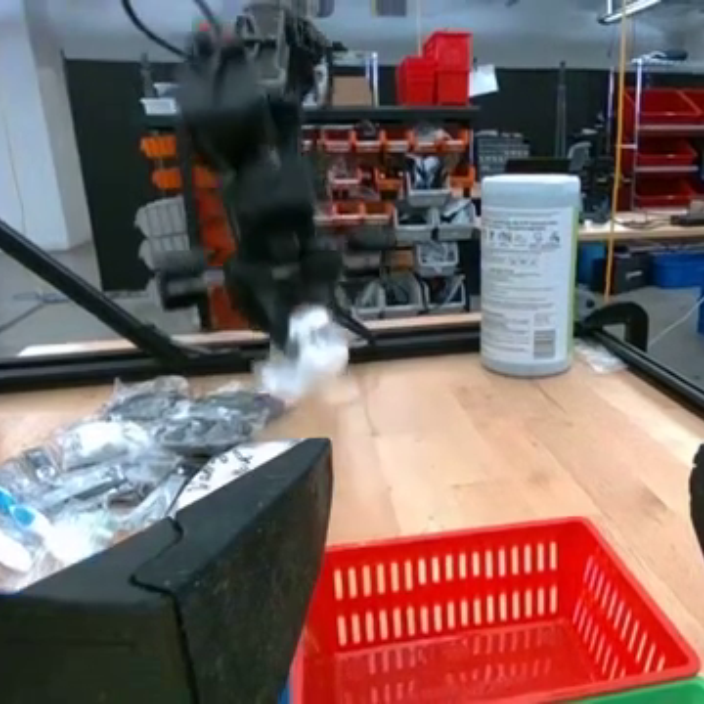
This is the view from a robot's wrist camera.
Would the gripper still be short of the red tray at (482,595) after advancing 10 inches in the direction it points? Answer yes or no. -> no
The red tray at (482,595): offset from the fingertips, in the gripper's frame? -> right: 0.3 inches, down: 6.9 inches and forward: 6.5 inches
